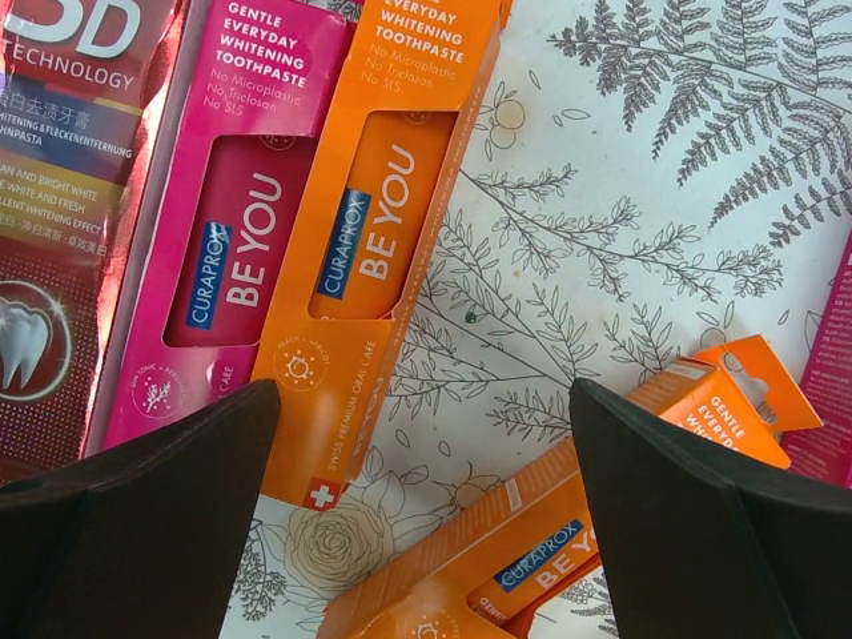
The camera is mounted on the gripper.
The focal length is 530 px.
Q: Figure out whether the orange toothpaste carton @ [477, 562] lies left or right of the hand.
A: Right.
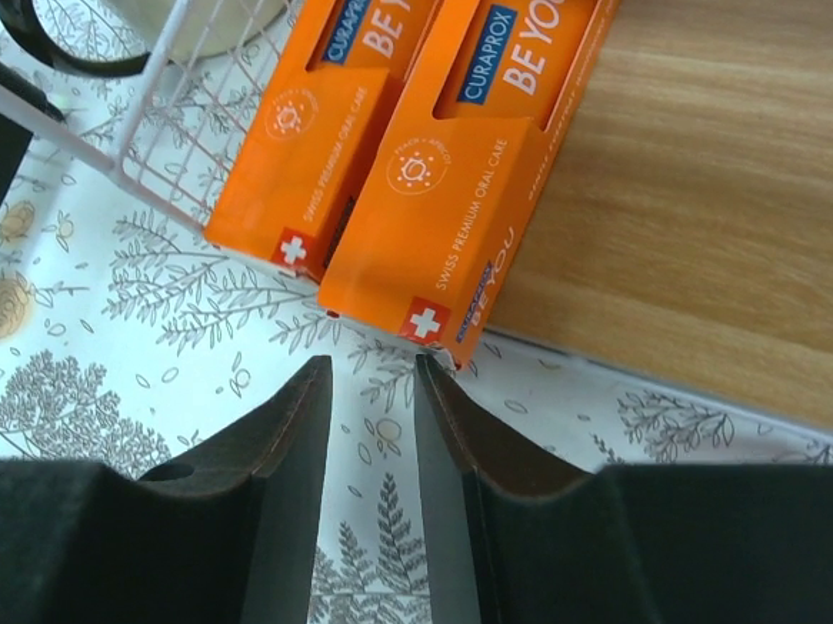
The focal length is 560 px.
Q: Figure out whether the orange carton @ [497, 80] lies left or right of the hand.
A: Right.
